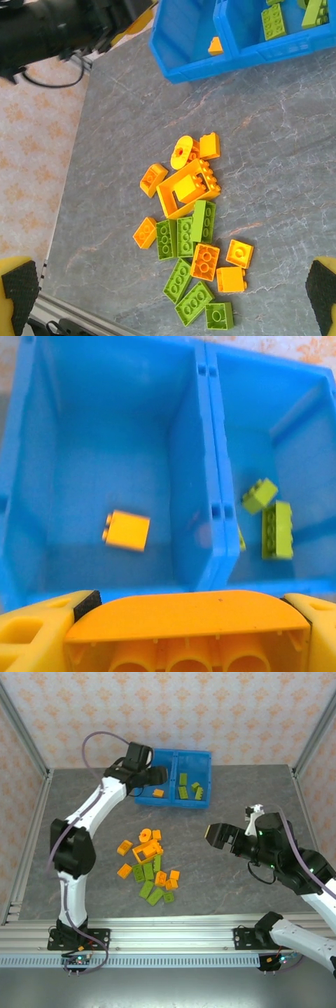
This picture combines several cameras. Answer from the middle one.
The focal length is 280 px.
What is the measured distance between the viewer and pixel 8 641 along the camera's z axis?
0.235 ft

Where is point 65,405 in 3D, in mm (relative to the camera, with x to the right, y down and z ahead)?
(-116, -112, 320)

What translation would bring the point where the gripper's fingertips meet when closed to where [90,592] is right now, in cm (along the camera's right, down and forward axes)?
(-3.3, -0.5, 0.1)

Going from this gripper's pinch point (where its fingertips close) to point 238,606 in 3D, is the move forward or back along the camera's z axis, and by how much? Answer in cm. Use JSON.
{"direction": "back", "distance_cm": 2.0}

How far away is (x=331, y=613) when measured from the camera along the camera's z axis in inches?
2.83

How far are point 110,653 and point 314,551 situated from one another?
0.286 meters

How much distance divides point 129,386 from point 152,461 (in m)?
0.085

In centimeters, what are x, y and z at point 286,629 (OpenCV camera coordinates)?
(2.9, 3.1, 6.5)

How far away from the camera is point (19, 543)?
0.195m

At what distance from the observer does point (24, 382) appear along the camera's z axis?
0.668 ft

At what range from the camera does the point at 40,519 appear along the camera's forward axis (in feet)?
0.816

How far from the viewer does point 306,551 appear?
307mm

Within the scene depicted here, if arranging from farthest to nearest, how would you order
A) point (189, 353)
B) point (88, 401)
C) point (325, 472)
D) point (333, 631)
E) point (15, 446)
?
point (88, 401) → point (325, 472) → point (189, 353) → point (15, 446) → point (333, 631)

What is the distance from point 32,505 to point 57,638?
0.580ft

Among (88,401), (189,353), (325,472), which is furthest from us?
(88,401)

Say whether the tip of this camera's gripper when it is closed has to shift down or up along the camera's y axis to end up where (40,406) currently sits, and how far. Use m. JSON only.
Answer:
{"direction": "up", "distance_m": 0.117}

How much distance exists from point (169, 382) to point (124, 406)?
66 millimetres

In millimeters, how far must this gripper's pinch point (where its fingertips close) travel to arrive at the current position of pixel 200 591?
140

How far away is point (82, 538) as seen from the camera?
28.3 cm

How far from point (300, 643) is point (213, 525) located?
133mm

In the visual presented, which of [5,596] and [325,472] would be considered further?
[325,472]

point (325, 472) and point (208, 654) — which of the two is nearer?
point (208, 654)

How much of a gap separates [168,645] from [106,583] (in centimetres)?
22.0

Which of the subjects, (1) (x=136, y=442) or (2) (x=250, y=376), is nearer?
(2) (x=250, y=376)

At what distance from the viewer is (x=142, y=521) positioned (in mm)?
287

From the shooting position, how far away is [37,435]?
0.232 meters

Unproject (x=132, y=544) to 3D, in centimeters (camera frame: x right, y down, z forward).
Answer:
(-3.6, 4.1, 27.9)
